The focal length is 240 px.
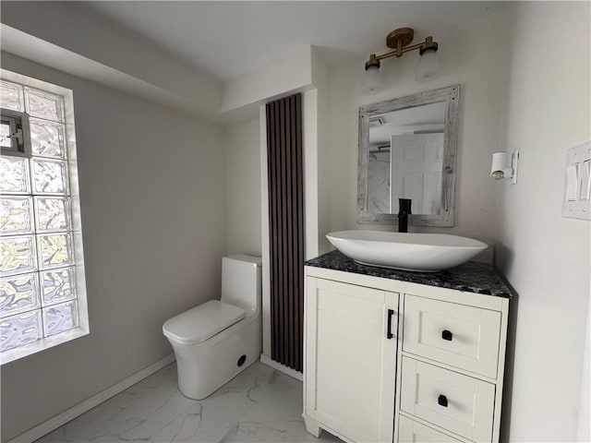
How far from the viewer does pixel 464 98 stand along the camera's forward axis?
130 cm

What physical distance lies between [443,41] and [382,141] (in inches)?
23.0

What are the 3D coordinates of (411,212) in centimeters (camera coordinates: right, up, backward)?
(69, 5, -146)

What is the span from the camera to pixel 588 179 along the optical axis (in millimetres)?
430

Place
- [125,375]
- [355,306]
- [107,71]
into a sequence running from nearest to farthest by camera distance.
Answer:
1. [355,306]
2. [107,71]
3. [125,375]

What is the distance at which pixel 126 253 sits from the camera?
164cm

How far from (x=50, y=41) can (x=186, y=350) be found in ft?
5.56

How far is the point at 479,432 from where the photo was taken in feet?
2.91

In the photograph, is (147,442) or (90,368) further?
(90,368)

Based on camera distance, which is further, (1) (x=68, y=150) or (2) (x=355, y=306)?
(1) (x=68, y=150)

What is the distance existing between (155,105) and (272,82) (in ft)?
2.88

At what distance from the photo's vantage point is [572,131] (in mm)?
520

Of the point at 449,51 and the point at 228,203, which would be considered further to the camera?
the point at 228,203

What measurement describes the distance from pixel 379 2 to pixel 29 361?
8.20 ft

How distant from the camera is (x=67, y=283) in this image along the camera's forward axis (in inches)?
58.1

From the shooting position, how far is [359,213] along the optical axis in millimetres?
1631

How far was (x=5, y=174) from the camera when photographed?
123cm

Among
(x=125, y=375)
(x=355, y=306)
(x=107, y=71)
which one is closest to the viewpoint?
(x=355, y=306)

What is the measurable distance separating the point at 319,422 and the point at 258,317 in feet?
2.71

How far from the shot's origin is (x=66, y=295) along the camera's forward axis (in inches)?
58.2

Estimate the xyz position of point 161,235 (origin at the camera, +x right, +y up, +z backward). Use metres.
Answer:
(-1.01, -0.11, -1.84)

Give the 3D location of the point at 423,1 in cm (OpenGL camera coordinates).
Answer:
(60, 104, -115)

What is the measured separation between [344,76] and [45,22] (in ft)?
5.04
